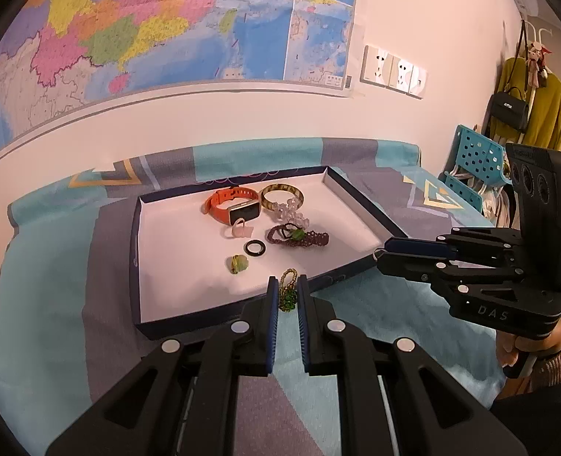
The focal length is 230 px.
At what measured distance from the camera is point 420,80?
0.42 meters

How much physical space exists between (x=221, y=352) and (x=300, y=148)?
409mm

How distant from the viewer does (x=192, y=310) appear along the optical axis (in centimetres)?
18.5

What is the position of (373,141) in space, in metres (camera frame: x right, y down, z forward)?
(0.226, -0.210, 0.492)

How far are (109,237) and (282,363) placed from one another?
24.9 centimetres

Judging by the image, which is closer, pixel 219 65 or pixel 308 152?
pixel 219 65

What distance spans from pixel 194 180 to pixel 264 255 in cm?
21.3

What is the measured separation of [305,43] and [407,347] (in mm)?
438

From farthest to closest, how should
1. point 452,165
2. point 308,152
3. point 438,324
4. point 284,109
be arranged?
point 452,165 > point 308,152 > point 284,109 > point 438,324

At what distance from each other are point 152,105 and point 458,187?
40.11 inches

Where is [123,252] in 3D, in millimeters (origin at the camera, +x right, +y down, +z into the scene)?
(-184, 29, 218)

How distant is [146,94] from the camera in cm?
25.9

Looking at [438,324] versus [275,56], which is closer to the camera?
[438,324]

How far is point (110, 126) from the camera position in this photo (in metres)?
0.26

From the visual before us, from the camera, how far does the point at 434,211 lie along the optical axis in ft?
1.16

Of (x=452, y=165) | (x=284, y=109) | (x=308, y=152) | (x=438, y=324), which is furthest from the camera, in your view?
(x=452, y=165)

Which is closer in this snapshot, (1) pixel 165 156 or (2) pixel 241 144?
(1) pixel 165 156

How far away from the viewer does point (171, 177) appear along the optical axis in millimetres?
346

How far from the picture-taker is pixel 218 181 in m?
0.30

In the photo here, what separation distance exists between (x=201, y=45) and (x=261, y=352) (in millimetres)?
382

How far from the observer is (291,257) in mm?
247

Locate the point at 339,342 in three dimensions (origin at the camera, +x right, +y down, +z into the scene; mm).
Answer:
(21, 41, 72)

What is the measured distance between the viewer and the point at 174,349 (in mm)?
65
